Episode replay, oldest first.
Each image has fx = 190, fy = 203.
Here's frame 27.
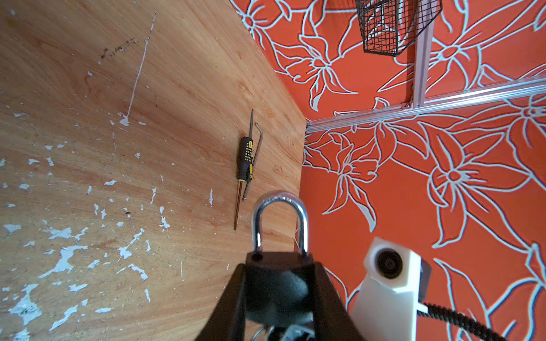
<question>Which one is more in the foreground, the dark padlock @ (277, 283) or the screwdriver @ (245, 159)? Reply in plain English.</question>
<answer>The closer one is the dark padlock.</answer>
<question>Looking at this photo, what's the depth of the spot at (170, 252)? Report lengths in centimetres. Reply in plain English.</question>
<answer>The depth is 29.3 centimeters.</answer>
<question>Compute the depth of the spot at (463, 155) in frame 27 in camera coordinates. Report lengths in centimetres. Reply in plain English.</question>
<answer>Around 55.8 centimeters.</answer>
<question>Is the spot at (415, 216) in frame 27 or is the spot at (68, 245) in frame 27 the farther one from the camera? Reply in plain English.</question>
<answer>The farther one is the spot at (415, 216) in frame 27.</answer>
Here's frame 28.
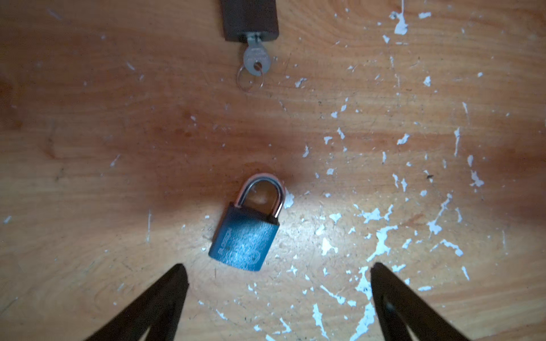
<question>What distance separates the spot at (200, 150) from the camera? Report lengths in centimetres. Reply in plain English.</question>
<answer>Looks like 12.5 centimeters.</answer>
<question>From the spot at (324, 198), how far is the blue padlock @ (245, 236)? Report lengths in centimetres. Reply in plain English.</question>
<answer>The distance is about 6.4 centimeters.</answer>
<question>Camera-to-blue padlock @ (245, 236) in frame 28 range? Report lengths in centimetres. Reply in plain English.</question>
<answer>It's 12.5 centimeters away.</answer>
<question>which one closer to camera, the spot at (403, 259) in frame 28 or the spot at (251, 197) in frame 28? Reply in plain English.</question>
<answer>The spot at (251, 197) in frame 28 is nearer the lens.</answer>
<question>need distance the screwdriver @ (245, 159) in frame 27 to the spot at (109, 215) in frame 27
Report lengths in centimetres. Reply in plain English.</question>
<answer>Looks like 24.2 centimeters.</answer>
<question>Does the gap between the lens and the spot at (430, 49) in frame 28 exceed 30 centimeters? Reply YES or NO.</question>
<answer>NO</answer>
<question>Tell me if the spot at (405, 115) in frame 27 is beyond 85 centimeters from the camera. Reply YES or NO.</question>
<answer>NO</answer>
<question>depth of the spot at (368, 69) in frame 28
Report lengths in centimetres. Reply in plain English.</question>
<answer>The depth is 13.8 centimeters.</answer>
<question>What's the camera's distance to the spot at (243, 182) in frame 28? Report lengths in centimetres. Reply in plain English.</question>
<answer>It's roughly 13.4 centimeters from the lens.</answer>
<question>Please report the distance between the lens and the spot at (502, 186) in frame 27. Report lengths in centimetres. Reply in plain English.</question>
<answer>49.2 centimeters or so.</answer>
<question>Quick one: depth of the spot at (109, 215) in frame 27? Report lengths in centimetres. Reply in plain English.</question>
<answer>I'd estimate 23.4 centimeters.</answer>
